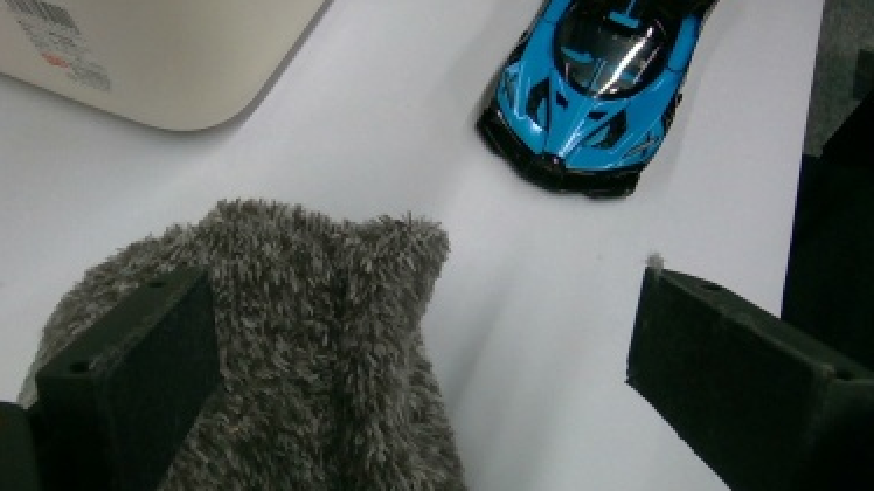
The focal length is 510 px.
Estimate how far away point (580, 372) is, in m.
0.173
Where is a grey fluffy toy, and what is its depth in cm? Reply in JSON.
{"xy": [318, 457], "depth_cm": 13.4}
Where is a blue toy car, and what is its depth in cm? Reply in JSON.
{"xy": [576, 118], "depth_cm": 19.3}
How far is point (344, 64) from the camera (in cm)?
22.9
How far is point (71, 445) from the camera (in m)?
0.063
